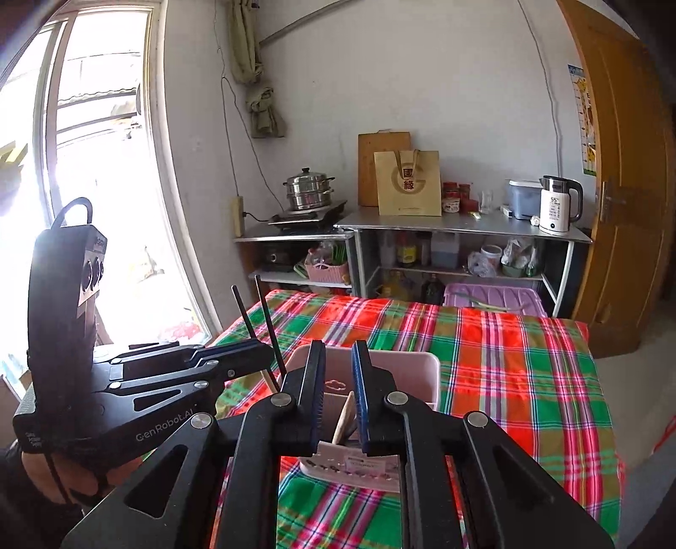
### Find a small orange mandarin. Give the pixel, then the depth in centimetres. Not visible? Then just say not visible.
not visible

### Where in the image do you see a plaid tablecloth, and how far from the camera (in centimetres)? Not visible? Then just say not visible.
(528, 380), 30.6 cm

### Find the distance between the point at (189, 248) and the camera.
roughly 122.1 cm

